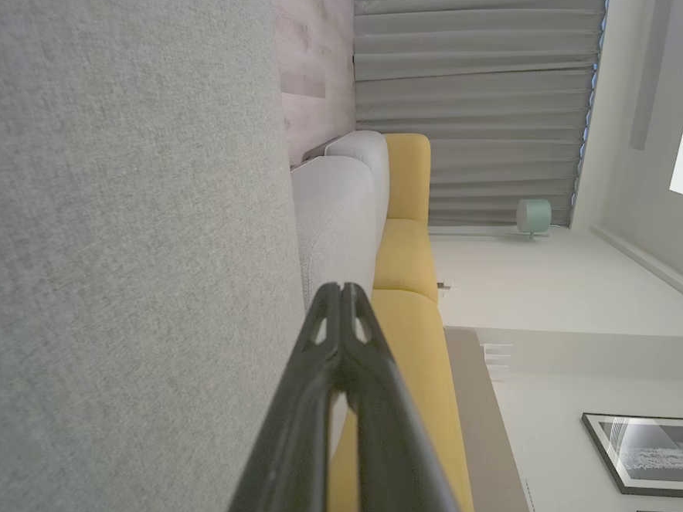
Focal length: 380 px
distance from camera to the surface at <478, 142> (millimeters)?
3512 millimeters
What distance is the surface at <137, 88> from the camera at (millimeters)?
153 millimeters
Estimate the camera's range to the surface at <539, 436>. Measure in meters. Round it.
1.64 meters
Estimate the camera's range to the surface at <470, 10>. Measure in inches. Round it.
124 inches
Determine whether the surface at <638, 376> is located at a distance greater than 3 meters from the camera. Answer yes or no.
No
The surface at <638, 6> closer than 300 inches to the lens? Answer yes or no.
Yes
